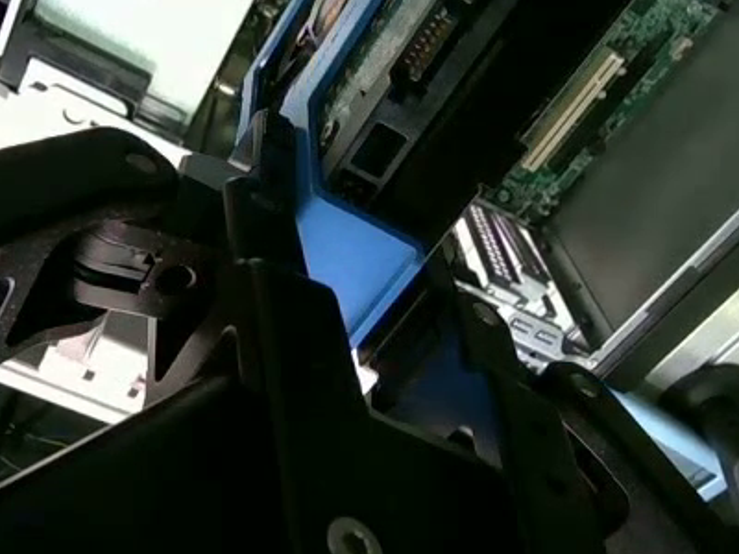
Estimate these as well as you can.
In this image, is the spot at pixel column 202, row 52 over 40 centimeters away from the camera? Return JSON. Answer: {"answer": false}
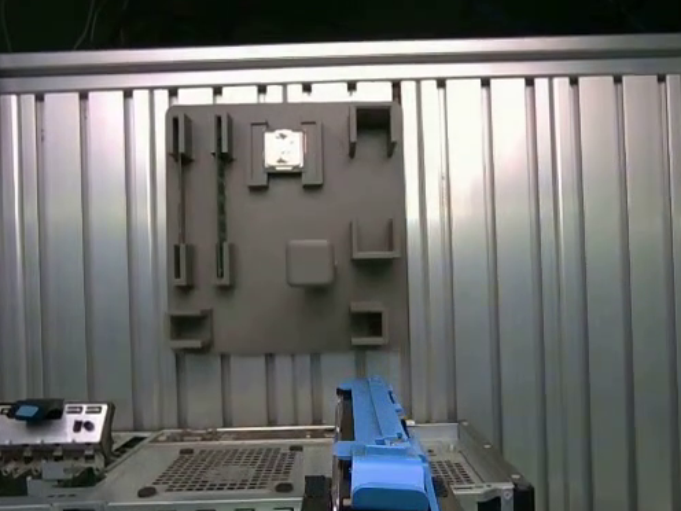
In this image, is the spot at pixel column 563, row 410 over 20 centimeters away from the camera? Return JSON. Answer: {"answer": true}
